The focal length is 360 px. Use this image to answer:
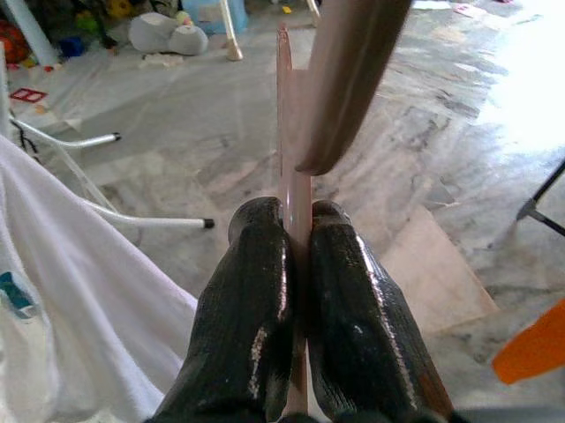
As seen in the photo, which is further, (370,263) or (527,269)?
(527,269)

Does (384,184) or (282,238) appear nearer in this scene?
(282,238)

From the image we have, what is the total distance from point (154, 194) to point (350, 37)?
104.3 cm

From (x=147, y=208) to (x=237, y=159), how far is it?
308mm

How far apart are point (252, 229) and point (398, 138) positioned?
119.4 centimetres

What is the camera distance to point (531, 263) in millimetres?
884

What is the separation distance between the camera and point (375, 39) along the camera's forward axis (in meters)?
0.060

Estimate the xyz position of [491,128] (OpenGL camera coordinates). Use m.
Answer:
(0.718, 0.273, -1.225)

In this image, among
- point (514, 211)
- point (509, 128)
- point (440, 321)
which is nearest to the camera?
point (440, 321)

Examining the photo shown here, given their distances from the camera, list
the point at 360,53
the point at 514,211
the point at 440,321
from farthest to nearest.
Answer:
the point at 514,211 → the point at 440,321 → the point at 360,53

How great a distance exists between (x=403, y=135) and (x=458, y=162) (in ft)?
0.643

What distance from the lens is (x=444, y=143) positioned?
1170 millimetres

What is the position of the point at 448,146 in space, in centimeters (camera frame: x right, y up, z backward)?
(53.8, 19.7, -116.0)

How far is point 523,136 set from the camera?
3.936 feet

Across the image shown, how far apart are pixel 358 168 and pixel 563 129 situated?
0.760 m

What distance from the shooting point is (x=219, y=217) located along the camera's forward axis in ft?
3.203

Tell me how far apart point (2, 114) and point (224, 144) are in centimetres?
64.2

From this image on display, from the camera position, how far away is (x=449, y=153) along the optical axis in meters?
1.139

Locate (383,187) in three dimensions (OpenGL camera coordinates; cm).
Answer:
(29.3, 5.8, -103.9)

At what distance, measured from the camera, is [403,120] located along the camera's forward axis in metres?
1.245

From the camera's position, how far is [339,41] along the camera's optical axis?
0.201 feet

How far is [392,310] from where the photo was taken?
0.199ft
